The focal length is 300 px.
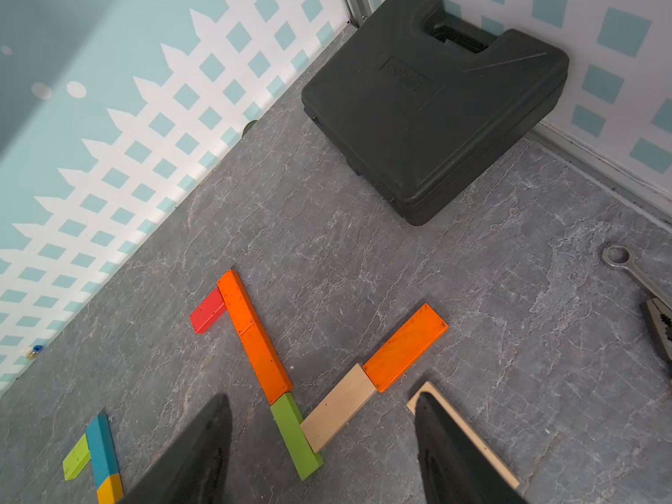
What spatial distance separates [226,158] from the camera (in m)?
0.533

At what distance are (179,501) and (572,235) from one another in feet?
1.096

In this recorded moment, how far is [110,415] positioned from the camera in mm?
463

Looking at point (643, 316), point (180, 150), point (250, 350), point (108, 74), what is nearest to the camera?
point (643, 316)

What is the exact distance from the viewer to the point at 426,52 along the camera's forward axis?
0.328 meters

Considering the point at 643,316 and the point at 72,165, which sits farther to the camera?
the point at 72,165

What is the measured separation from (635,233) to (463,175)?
0.144m

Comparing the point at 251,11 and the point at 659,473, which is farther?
the point at 251,11

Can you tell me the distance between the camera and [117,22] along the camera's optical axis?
37.6 centimetres

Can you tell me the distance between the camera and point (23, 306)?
56.3 cm

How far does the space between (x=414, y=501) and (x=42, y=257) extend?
0.686 metres

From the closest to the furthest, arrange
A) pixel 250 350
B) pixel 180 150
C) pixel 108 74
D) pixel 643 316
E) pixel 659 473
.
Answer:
pixel 659 473
pixel 643 316
pixel 250 350
pixel 108 74
pixel 180 150

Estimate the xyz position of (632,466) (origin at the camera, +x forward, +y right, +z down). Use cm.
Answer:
(22.5, 21.1, 14.2)

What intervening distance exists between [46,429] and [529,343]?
0.771 meters

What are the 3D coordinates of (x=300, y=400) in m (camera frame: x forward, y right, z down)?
(0.342, -0.041, 0.158)

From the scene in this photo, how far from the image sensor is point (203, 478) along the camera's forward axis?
7.8cm

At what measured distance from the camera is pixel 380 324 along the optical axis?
329 mm

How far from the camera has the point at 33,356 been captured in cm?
64.3

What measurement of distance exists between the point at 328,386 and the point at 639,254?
0.992 feet

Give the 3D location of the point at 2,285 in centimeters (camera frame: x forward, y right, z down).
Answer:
(51.7, -60.7, 5.7)

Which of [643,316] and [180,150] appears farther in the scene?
[180,150]

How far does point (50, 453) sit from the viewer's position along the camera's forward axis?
50.0 centimetres

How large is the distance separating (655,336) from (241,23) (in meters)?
0.596
